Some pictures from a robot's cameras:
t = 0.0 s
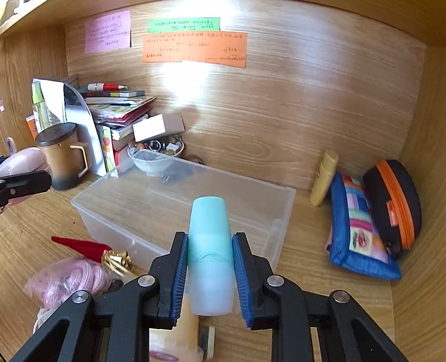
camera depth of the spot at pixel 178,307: 6.7 centimeters.
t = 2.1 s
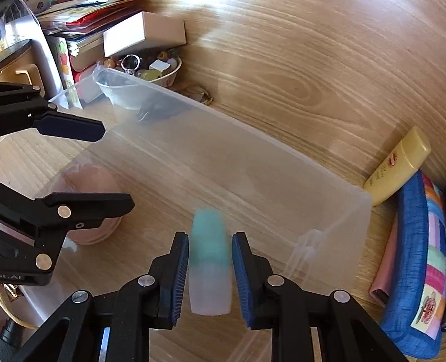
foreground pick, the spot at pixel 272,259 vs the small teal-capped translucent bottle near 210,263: The small teal-capped translucent bottle near 210,263.
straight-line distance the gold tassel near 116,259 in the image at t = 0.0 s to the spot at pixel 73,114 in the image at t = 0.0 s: 30.3 centimeters.
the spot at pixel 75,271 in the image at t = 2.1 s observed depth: 13.4 centimeters.
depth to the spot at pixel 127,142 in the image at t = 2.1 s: 21.7 centimeters.
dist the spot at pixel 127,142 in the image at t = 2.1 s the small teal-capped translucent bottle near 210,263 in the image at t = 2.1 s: 16.7 centimeters.
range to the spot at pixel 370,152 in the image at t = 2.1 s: 22.1 centimeters.
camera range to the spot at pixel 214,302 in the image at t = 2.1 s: 10.5 centimeters.
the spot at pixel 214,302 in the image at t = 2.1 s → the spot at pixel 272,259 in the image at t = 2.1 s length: 7.5 centimeters.
